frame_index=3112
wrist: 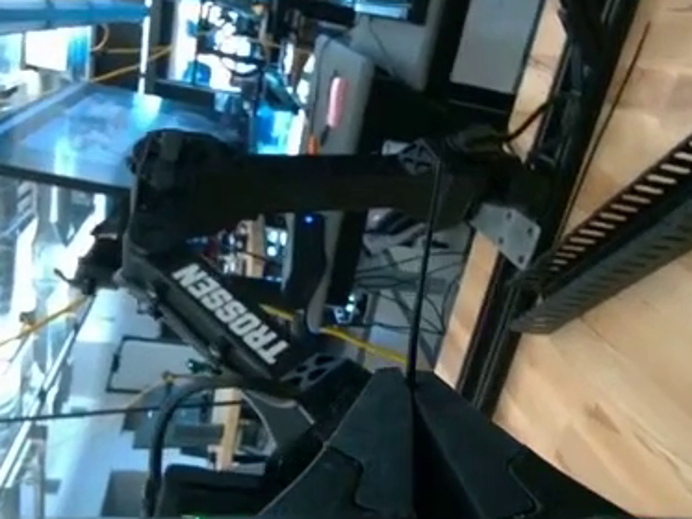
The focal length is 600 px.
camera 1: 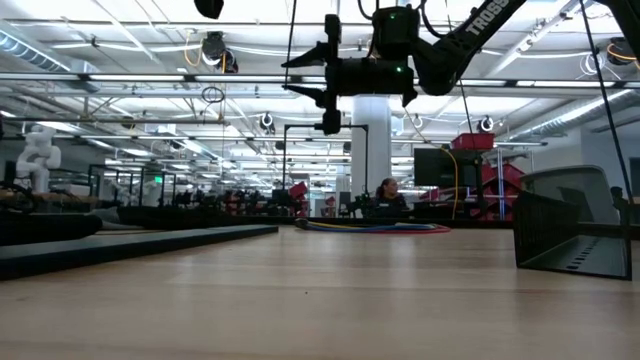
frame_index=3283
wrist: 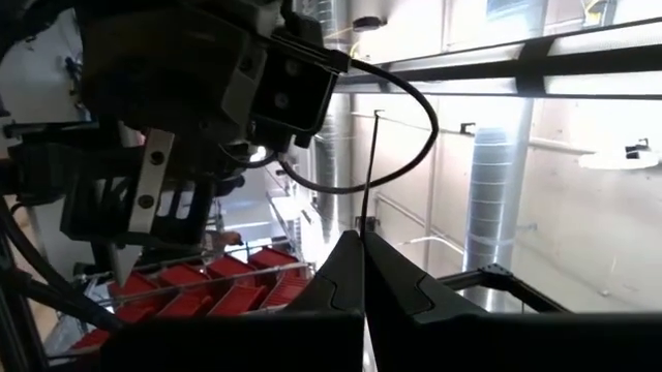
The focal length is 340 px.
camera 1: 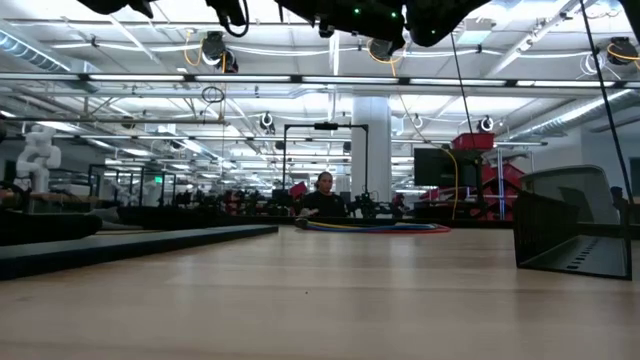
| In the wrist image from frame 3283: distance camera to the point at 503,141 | 1.841 metres |
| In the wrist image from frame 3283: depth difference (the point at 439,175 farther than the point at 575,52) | 1.941 metres |
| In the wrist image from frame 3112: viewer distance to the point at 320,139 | 1.097 metres |
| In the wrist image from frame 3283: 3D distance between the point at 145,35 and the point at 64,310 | 0.648 metres |
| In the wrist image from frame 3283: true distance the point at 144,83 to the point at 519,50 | 1.461 metres |
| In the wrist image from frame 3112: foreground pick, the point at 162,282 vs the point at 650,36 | The point at 162,282 |
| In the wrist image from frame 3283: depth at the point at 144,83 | 0.118 metres |
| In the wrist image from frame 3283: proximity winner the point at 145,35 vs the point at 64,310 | The point at 145,35 |
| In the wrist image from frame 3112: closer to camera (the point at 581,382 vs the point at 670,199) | The point at 670,199 |
